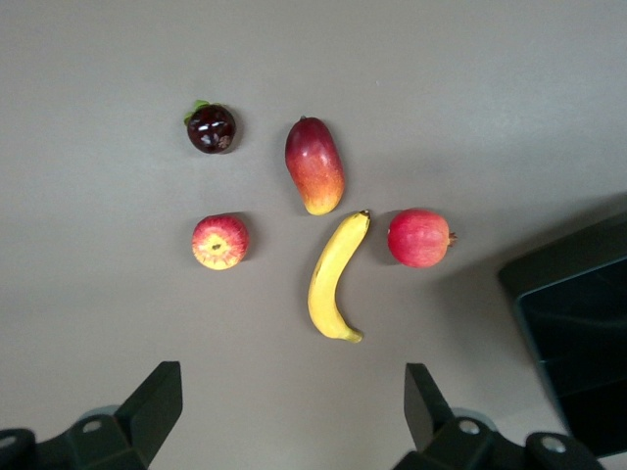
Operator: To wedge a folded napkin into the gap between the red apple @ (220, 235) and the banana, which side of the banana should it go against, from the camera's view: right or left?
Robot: left
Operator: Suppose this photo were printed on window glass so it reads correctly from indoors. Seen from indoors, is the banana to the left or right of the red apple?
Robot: right
